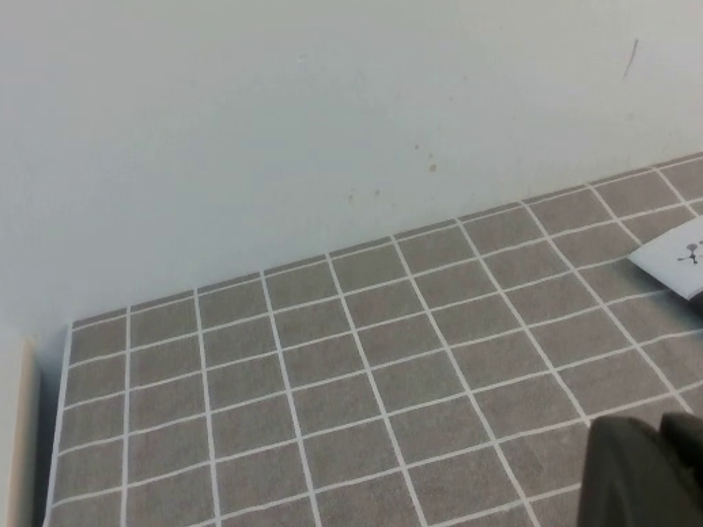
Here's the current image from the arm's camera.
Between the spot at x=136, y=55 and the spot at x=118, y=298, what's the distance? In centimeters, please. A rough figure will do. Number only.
20
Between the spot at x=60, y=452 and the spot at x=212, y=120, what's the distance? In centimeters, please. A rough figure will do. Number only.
24
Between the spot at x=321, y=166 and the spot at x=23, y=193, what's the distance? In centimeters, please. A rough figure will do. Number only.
20
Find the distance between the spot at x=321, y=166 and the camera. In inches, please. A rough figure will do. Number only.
23
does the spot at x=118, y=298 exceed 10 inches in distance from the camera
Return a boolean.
true
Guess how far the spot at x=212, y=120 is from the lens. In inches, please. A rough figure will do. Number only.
22
